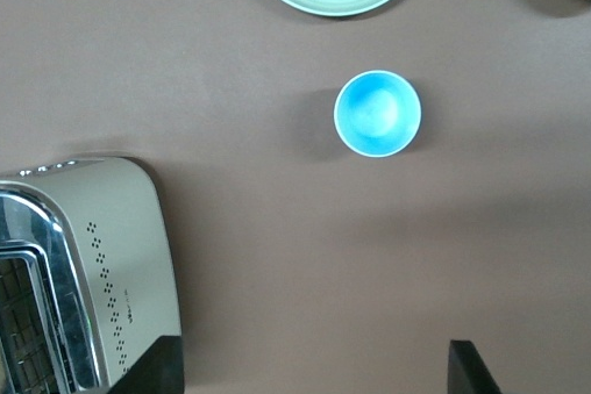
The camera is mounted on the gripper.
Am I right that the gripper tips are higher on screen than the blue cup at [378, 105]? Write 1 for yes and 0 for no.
0.

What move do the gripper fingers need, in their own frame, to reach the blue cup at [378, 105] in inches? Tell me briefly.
1.8 inches right, 5.0 inches up and 12.6 inches forward.

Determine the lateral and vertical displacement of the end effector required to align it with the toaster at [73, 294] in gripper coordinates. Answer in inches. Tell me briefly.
Shift 7.8 inches left and 1.2 inches down.

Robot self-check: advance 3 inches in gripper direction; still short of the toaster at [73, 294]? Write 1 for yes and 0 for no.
1

